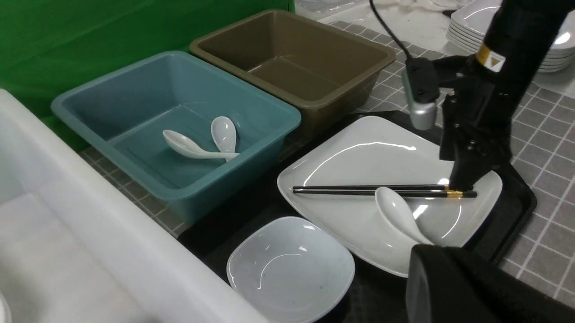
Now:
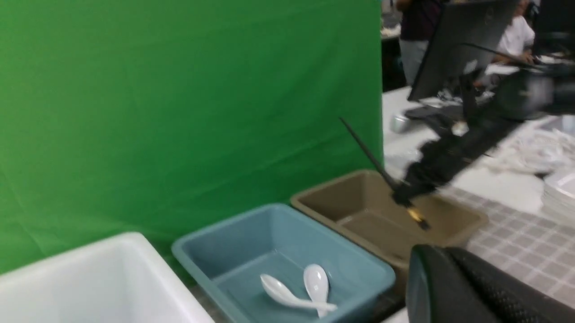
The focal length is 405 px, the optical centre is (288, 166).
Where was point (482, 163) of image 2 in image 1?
[392, 3]
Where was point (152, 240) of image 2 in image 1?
[24, 98]
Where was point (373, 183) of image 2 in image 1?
[280, 24]
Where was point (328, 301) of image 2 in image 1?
[236, 151]
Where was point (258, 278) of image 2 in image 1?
[161, 134]
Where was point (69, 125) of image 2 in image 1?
out of view
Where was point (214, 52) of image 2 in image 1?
out of view
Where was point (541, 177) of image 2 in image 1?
[449, 15]
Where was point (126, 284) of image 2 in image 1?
[2, 150]
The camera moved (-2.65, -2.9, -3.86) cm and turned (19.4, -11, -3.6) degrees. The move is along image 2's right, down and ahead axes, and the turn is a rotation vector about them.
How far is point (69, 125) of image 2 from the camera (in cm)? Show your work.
In image 1: out of view, so can't triangulate
Depth by eye ≈ 54.0 cm
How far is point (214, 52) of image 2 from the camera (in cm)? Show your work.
In image 1: out of view, so can't triangulate
Depth by eye ≈ 62.4 cm
